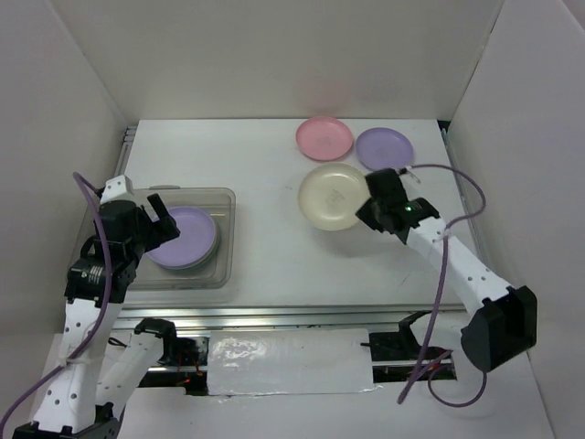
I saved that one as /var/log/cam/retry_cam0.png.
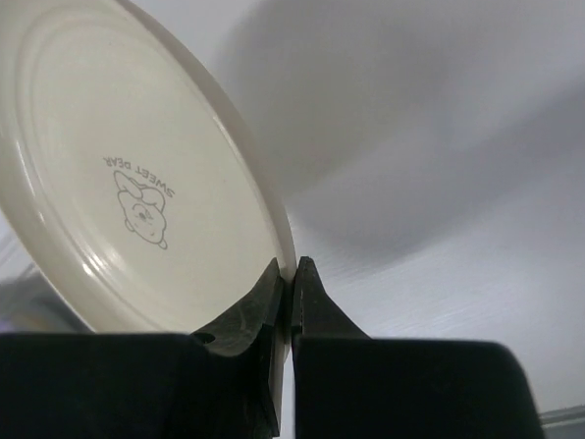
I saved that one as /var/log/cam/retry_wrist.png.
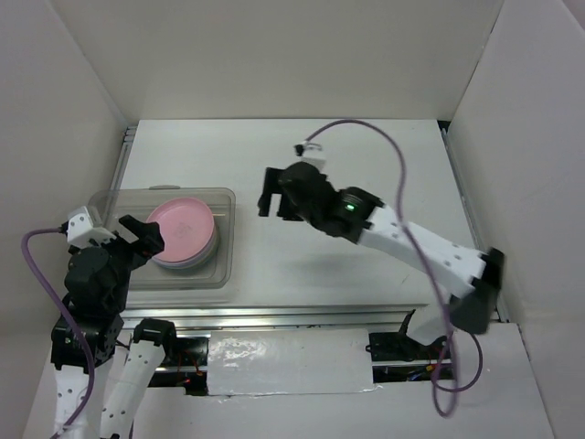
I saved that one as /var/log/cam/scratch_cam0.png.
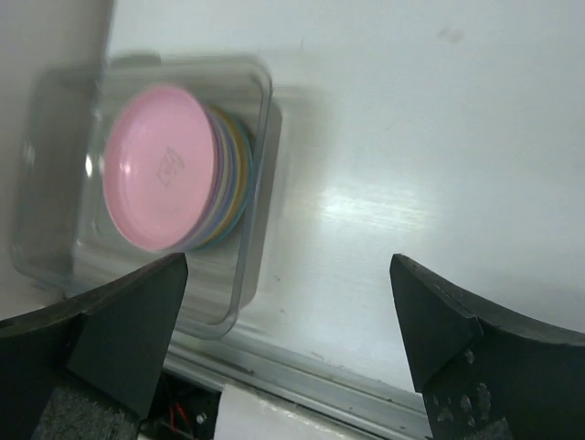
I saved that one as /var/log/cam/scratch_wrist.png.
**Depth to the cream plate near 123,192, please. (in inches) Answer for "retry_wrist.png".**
7.4 inches

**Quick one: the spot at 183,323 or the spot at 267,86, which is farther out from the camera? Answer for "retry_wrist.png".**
the spot at 267,86

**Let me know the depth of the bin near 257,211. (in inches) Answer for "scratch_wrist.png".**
18.2 inches

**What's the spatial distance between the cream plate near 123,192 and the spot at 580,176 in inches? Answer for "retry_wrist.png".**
9.9 inches

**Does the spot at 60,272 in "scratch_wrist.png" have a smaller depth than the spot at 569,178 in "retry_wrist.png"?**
no

